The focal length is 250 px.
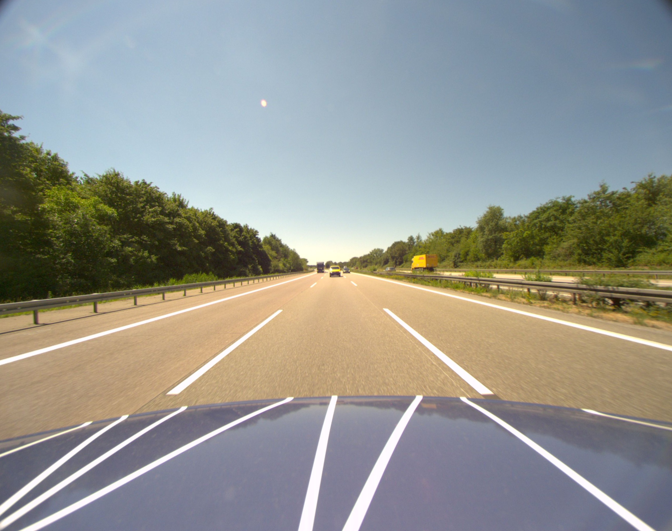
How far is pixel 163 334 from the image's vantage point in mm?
6692

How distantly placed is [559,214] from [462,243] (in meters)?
22.6

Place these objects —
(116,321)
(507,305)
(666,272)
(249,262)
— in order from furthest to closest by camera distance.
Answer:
1. (249,262)
2. (666,272)
3. (507,305)
4. (116,321)

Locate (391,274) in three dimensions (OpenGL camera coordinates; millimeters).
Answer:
(7849, -1349, -35616)

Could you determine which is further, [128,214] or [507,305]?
[128,214]

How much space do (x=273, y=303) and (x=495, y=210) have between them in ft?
172

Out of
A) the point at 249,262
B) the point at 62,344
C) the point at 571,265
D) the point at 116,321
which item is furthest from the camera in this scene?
the point at 249,262

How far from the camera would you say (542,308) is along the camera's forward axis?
28.6 ft

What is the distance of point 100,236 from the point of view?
18320 millimetres

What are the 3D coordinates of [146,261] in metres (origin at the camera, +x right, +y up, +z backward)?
(-17.31, 0.34, -22.79)

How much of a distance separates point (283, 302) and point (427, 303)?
6672mm

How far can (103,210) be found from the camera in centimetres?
2148

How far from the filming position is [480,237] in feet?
186

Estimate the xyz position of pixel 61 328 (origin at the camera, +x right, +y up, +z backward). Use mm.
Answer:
(-8762, -2004, -7896)

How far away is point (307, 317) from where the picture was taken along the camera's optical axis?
842 centimetres

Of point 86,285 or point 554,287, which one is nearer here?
point 554,287

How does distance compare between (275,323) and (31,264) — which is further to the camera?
(31,264)

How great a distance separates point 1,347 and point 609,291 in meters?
16.1

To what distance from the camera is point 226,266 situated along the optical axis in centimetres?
4332

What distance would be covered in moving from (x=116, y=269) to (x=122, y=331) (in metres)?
20.2

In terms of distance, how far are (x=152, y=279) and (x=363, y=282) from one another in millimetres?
20466

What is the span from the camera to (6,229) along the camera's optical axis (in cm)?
1342

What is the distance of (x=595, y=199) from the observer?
104ft
